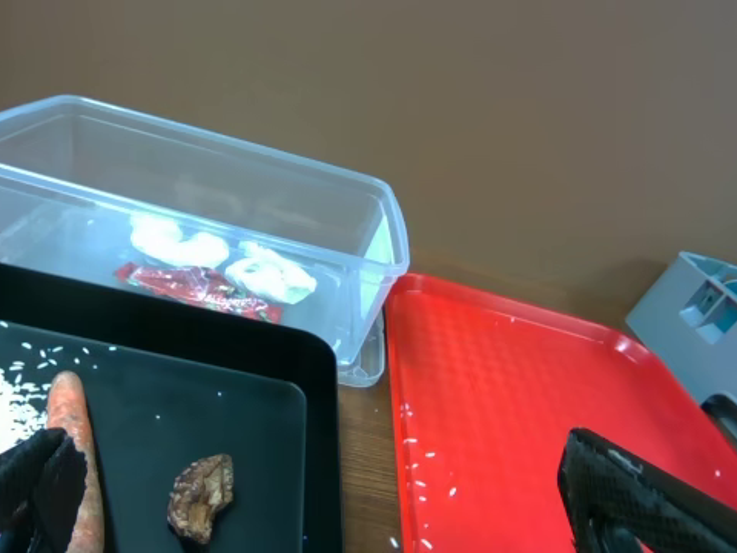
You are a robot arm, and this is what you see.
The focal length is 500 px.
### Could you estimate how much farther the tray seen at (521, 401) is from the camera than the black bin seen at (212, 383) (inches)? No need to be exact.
4

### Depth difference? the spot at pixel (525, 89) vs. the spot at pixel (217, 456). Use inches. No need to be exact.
12

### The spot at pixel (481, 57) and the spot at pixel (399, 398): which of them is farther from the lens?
spot at pixel (481, 57)

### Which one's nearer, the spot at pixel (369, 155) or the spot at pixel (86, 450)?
spot at pixel (86, 450)

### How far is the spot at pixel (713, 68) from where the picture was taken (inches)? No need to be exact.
22

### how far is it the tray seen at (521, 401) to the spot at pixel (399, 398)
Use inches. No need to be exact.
4

